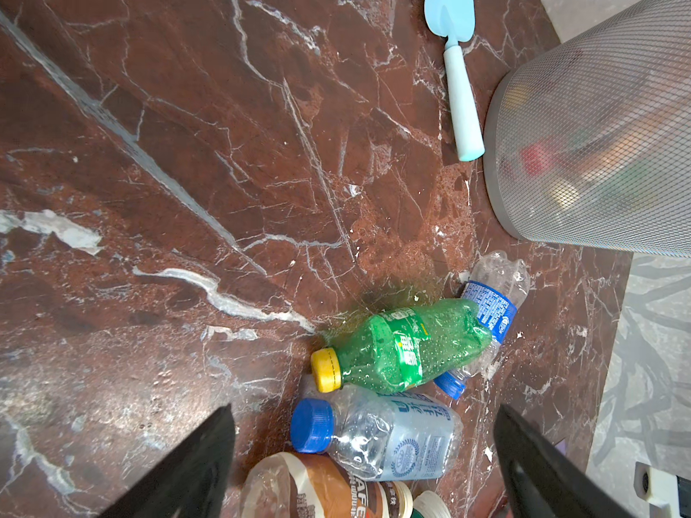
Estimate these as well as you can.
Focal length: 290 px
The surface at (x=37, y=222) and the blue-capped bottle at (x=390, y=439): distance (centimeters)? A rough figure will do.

Approx. 25 cm

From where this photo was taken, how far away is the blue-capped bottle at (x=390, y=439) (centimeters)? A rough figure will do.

Approx. 22 cm

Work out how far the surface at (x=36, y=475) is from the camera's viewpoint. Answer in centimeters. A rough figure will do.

Approx. 17 cm

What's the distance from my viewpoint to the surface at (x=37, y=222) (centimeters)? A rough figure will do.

Approx. 16 cm

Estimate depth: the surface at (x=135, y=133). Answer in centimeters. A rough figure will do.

Approx. 18 cm

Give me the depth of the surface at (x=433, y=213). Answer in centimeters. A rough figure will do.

Approx. 30 cm

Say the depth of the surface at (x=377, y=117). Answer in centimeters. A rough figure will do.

Approx. 26 cm

